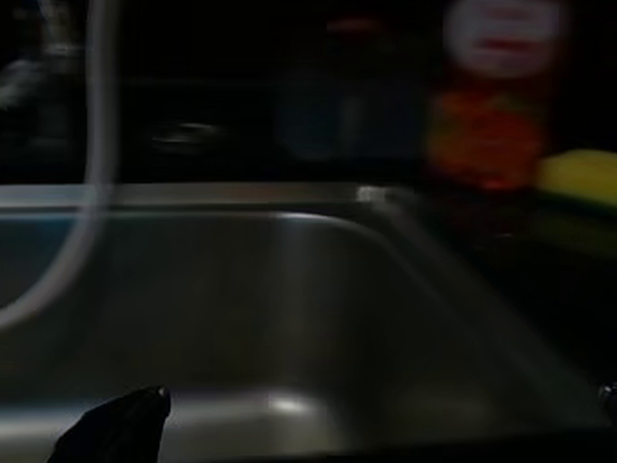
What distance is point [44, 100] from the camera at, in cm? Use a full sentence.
The distance from the camera to point [44, 100] is 57.9 cm.

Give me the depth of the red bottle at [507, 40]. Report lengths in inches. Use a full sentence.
From where the picture was taken, the red bottle at [507, 40] is about 21.7 in away.

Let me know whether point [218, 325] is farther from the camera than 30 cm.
Yes

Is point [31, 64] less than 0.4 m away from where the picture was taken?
No

